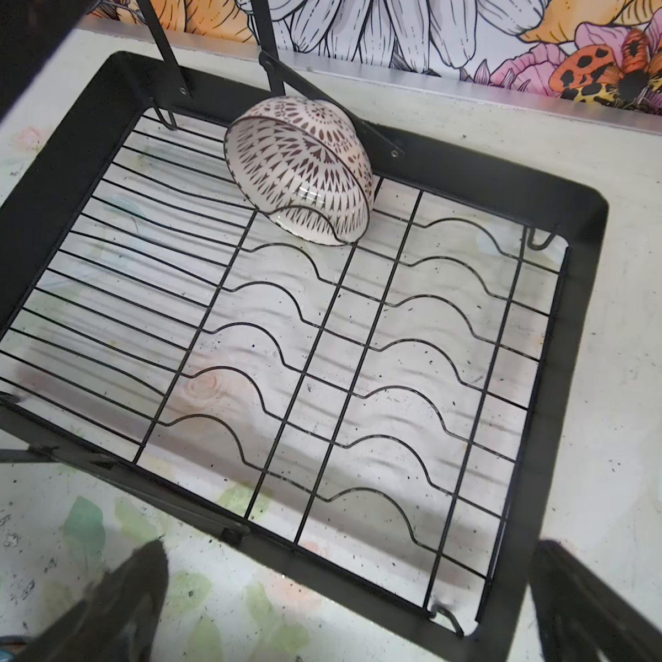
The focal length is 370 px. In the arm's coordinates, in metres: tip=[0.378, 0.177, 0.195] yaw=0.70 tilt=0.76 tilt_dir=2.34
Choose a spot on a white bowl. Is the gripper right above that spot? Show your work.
White bowl: at (295, 157)
Where the gripper would land: (362, 502)
Error right in the image ≈ -0.050 m
Error up in the image ≈ 0.246 m
Image right, in the arm's axes = (cos(yaw), sin(yaw)) = (cos(0.70), sin(0.70)) = (0.765, 0.644)
Image up, in the arm's axes = (-sin(yaw), cos(yaw)) = (-0.644, 0.765)
Move = error right * image right + error up * image up = -0.050 * (0.765, 0.644) + 0.246 * (-0.644, 0.765) = (-0.197, 0.156) m
Goal = tip + move = (0.378, 0.177) + (-0.197, 0.156) = (0.181, 0.333) m
Distance to move = sqrt((-0.197)^2 + 0.156^2) = 0.251 m
Lined up (within 0.02 m)? 0.251 >= 0.02, so no
